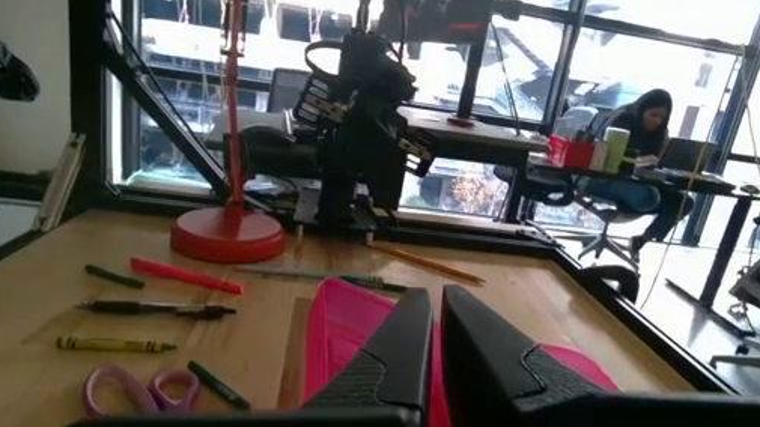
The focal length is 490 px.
Move the jaws to point at the scissors located at 113,372: how far each way? No need to be exact.
=> Left 0.22 meters and down 0.18 meters.
What's the approach distance from the fingertips to the scissors located at 113,372? No need to be exact.
=> Roughly 0.21 meters.
